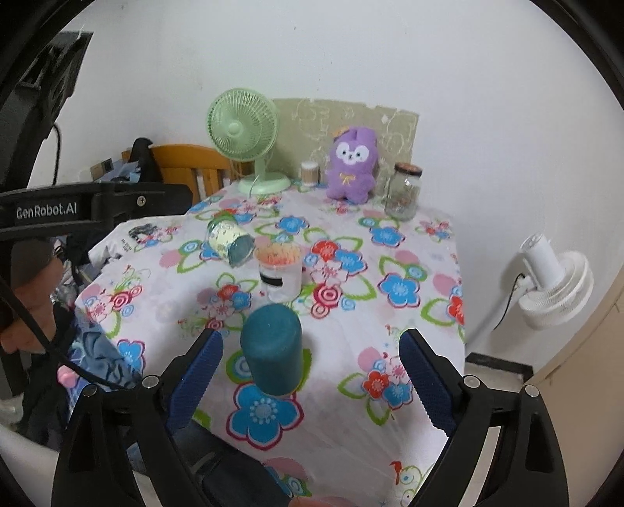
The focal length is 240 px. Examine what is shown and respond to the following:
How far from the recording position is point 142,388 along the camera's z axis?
61 millimetres

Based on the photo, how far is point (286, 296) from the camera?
1.186ft

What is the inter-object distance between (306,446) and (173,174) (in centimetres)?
117.6

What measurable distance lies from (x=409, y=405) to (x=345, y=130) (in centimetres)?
67.0

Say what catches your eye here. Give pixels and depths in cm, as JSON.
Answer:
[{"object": "floral tablecloth", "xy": [409, 249], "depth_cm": 49.2}]

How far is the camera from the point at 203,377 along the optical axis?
0.274ft

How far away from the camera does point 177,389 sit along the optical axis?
2.54 inches

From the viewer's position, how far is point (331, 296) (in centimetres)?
38.2

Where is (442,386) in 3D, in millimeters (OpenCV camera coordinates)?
(46, 42, 67)

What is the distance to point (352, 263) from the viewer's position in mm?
448

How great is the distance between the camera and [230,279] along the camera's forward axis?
405mm

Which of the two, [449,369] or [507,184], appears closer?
[449,369]

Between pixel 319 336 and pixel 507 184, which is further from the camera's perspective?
pixel 507 184

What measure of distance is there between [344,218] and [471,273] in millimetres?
532

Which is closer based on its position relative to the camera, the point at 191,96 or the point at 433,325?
the point at 433,325

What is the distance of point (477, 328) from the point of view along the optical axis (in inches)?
32.92

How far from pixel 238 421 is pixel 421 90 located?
80.1 cm

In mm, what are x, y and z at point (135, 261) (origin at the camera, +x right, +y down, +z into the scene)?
(-390, -10, 432)
